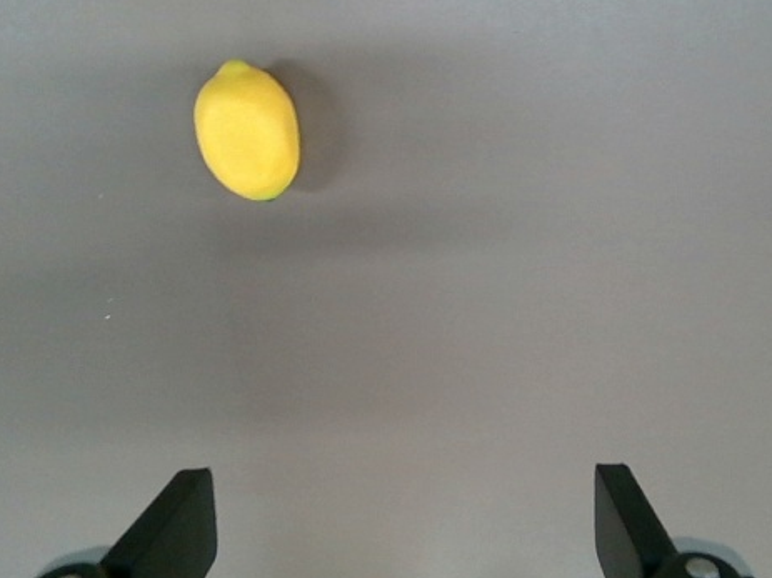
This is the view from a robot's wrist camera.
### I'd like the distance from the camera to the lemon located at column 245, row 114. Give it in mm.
396 millimeters

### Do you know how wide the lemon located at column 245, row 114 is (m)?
0.062 meters

